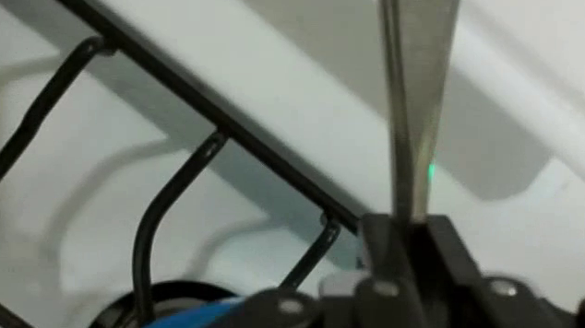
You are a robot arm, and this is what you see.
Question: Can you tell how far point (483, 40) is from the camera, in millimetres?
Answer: 250

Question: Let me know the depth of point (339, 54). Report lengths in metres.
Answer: 0.284

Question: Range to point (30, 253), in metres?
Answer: 0.308

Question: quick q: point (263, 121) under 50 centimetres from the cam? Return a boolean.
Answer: True

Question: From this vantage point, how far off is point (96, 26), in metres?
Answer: 0.277

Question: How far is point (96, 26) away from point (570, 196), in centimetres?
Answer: 21.3

